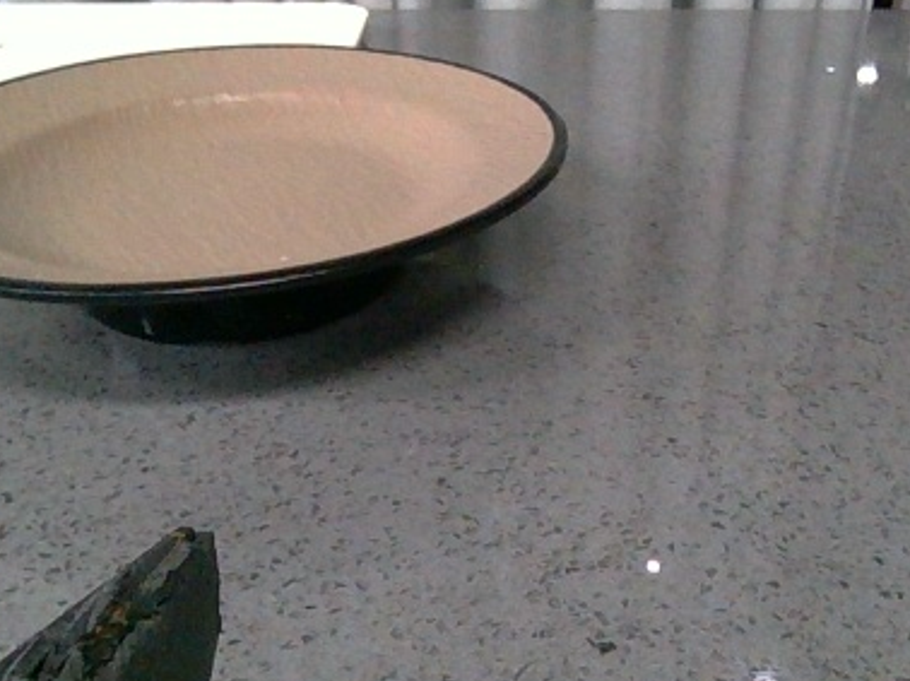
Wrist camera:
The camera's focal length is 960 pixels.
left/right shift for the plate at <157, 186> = 0.140 m left
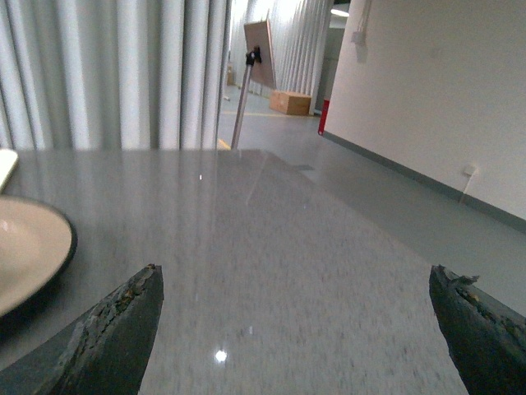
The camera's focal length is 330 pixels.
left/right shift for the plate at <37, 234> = 0.221 m left
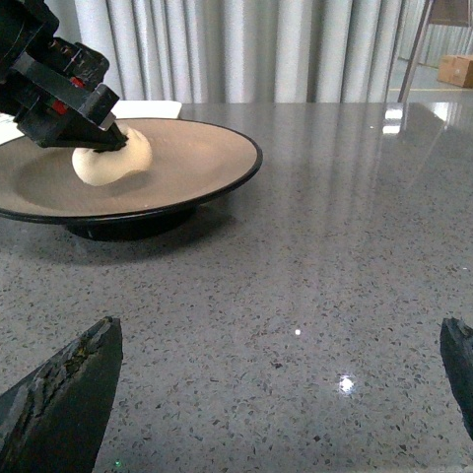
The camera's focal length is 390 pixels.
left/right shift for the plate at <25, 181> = 0.182 m left
